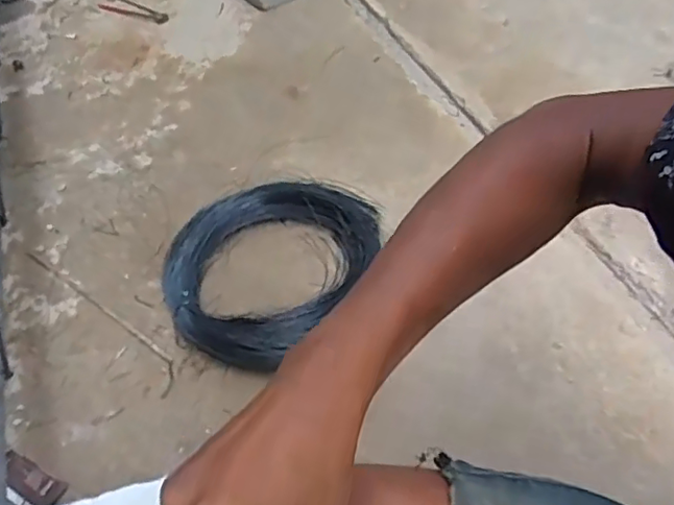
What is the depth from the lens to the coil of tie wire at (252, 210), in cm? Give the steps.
Opposite edges: (336, 186), (187, 341)
Physical size across the line of sight ≈ 31.3 cm
Apparent size = √((336 - 187)² + (341 - 186)²) = 215 px
Focal length ≈ 630 px
Depth = focal length · physical size / apparent size = 630 · 31.3 / 215 = 91.7 cm
